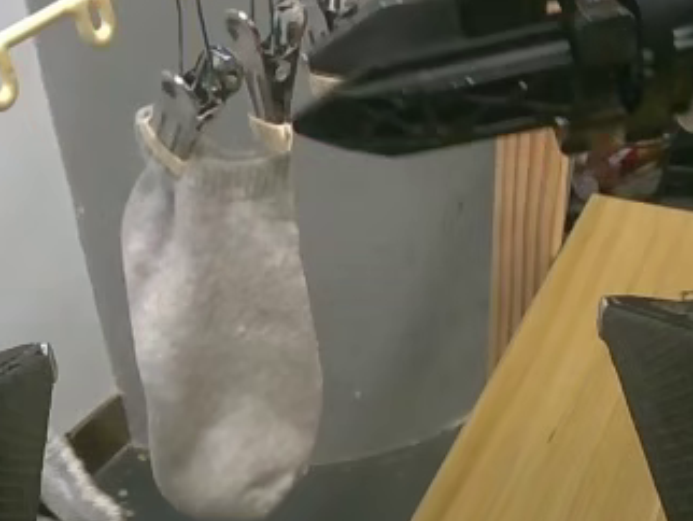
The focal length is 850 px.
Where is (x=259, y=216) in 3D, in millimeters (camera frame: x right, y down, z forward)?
(-29, -15, 284)

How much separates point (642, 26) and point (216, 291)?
15.7cm

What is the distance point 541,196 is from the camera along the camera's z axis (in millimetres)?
569

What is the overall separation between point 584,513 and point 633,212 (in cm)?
30.2

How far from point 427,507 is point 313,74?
223mm

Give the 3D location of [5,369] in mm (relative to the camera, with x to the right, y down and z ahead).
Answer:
(-39, 12, 93)

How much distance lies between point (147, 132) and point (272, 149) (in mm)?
41

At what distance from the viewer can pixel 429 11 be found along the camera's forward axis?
22.0cm

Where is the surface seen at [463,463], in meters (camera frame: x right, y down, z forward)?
(0.055, 0.096, 0.403)

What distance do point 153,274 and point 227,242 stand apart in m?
0.030

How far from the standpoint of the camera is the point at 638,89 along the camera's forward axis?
8.56 inches

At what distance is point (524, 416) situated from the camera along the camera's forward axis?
16.88 inches

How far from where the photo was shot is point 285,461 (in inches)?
12.97

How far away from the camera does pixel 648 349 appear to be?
0.101 m

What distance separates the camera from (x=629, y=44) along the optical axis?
21.1 centimetres

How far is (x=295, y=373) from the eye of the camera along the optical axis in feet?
1.054

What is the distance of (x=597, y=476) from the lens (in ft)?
1.307

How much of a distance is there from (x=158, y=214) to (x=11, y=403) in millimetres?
200
